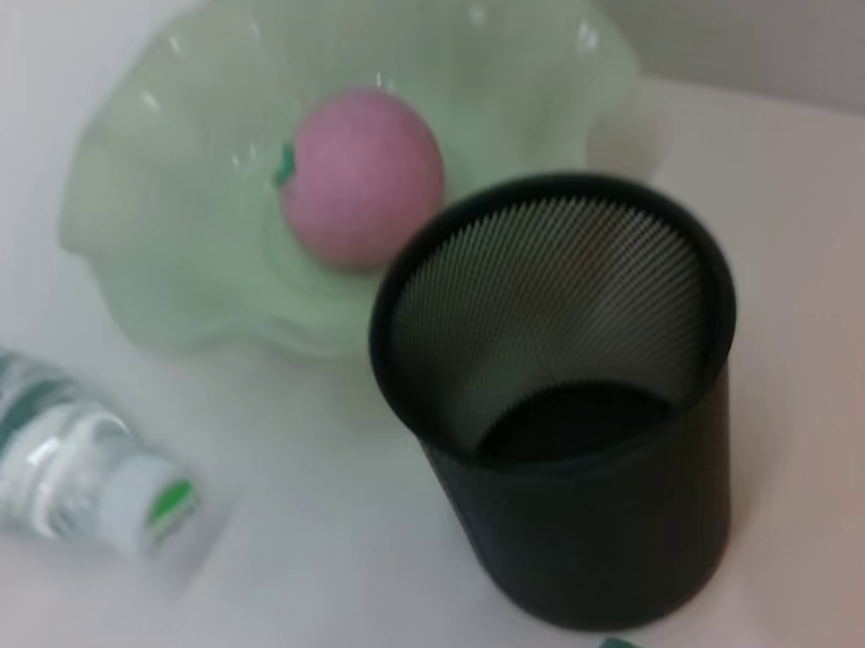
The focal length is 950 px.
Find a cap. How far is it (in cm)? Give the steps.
Position in the image: (150, 494)
Edges: (106, 541), (179, 468)
Apparent size = √((179 − 106)² + (541 − 468)²) = 103 px
Physical size ≈ 3.1 cm
Distance = focal length × physical size / apparent size = 950 × 3.1 / 103 = 28.6 cm
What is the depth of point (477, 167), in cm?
39.4
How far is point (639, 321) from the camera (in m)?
0.266
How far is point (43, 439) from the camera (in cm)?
31.4
